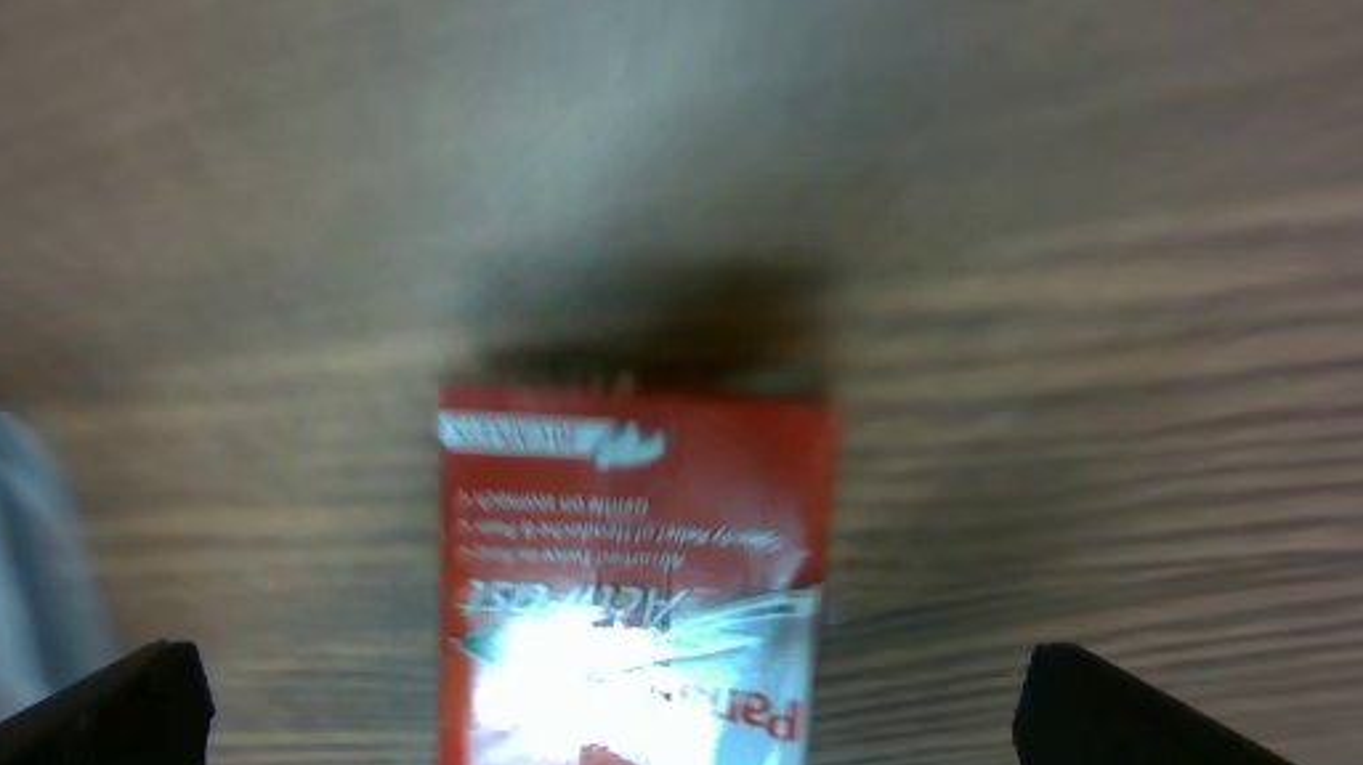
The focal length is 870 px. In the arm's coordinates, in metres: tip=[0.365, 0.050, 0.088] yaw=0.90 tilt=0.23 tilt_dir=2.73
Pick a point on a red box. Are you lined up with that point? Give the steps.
Red box: at (636, 500)
Going straight down, the gripper lands at: (622, 505)
Offset right in the image ≈ 0.003 m
Offset up in the image ≈ 0.001 m
Image right, in the arm's axes = (cos(yaw), sin(yaw)) = (cos(0.90), sin(0.90)) = (0.622, 0.783)
Image up, in the arm's axes = (-sin(yaw), cos(yaw)) = (-0.783, 0.622)
Move = offset right * image right + offset up * image up = 0.003 * (0.622, 0.783) + 0.001 * (-0.783, 0.622) = (0.001, 0.003) m
New position = tip + move = (0.365, 0.050) + (0.001, 0.003) = (0.366, 0.053) m
Distance to move = sqrt(0.001^2 + 0.003^2) = 0.003 m
Lined up (within 0.02 m)? 0.003 < 0.02, so yes
